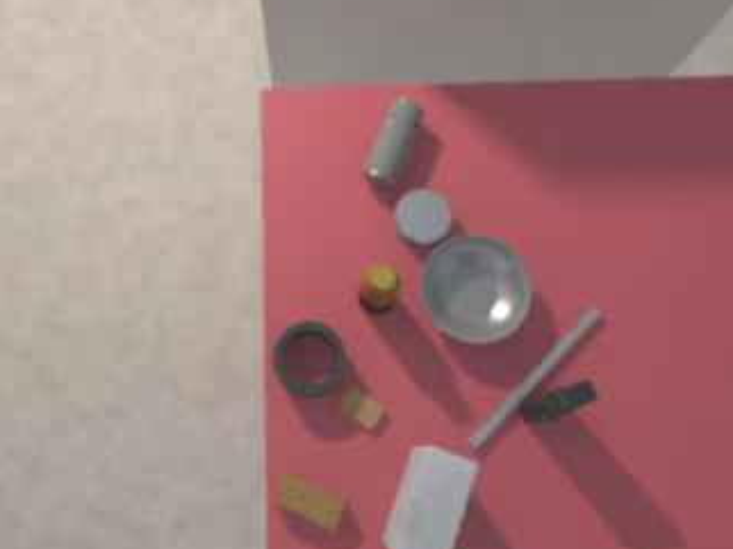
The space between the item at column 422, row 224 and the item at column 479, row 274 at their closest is 12 millimeters.
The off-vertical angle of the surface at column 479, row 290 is 90°.
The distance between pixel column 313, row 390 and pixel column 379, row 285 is 175 millimeters.
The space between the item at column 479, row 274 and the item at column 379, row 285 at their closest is 32 millimeters.
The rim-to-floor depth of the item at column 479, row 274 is 44 millimeters.
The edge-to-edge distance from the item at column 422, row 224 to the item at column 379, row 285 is 68 millimeters.
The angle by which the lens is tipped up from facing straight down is 14°.
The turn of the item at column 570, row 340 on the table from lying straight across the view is 46°.
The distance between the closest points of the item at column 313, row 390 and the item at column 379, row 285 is 56 millimeters.
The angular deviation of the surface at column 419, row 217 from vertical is 90°.
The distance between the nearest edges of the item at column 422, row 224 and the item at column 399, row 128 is 21 millimeters.
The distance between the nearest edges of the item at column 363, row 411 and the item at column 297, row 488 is 99 millimeters.
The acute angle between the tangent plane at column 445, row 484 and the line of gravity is 90°.
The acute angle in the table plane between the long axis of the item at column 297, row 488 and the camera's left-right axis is 25°.
